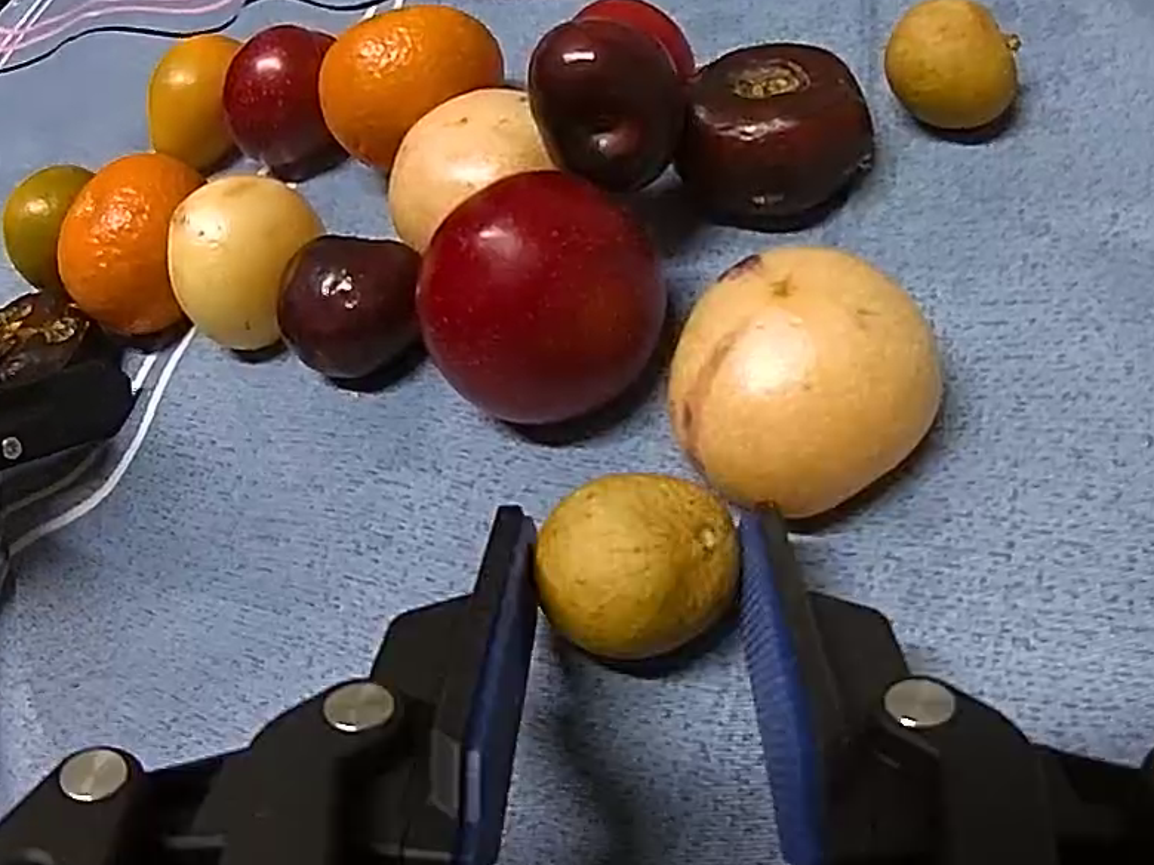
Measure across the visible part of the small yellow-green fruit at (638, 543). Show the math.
Physical size ≈ 2.5 cm
Opposite edges: (638, 474), (638, 662)
Size in the image = 662 − 474 = 188 px
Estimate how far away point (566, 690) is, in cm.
12.3
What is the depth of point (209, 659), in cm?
14.1
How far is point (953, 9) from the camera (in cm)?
16.7
